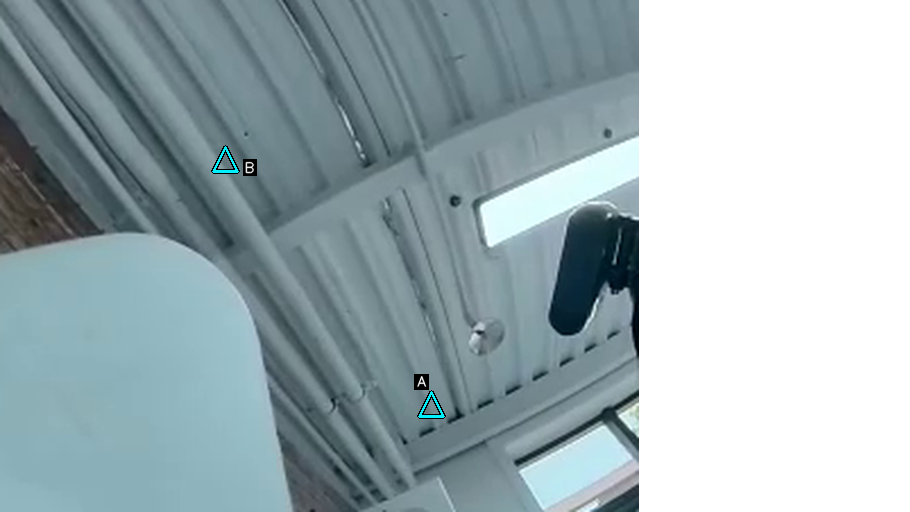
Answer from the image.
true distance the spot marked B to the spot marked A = 1.95 m.
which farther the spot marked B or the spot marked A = The spot marked A.
